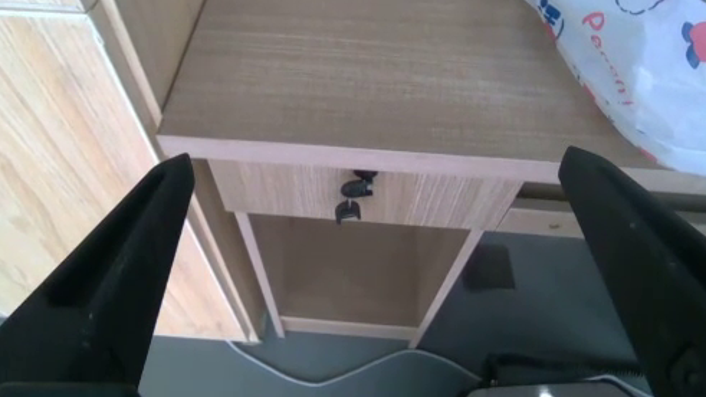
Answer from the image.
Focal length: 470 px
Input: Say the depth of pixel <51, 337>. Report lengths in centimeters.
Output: 7 centimeters.
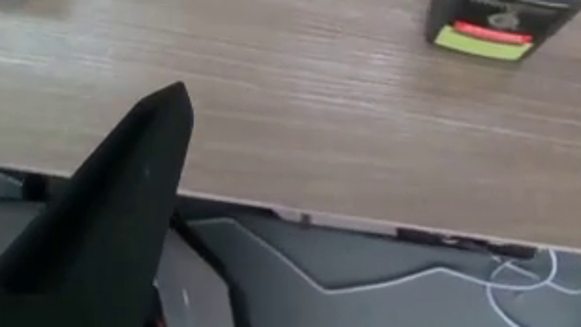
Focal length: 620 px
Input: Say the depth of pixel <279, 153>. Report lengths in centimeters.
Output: 37 centimeters.
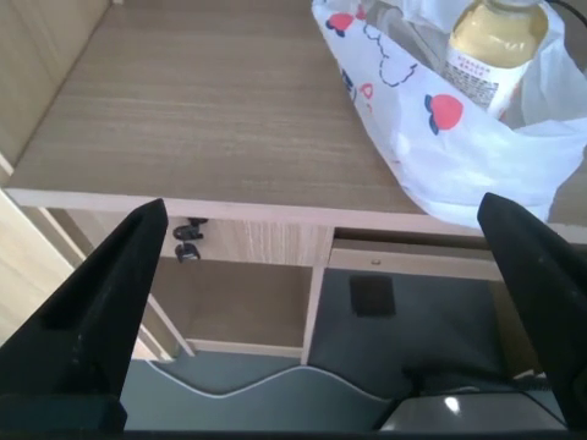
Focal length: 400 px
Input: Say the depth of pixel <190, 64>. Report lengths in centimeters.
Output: 48 centimeters.
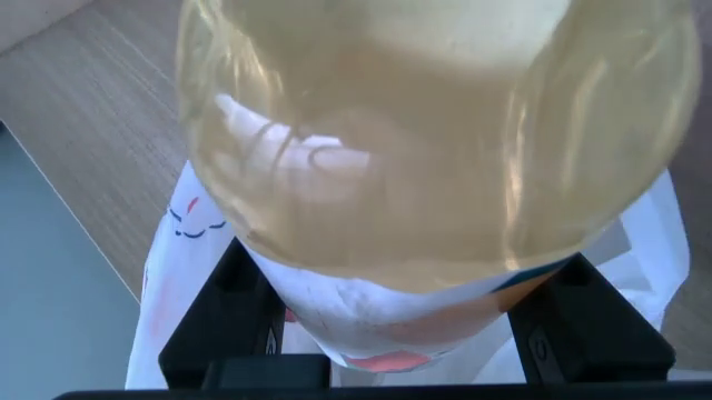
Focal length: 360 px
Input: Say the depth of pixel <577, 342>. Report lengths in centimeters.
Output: 7 centimeters.
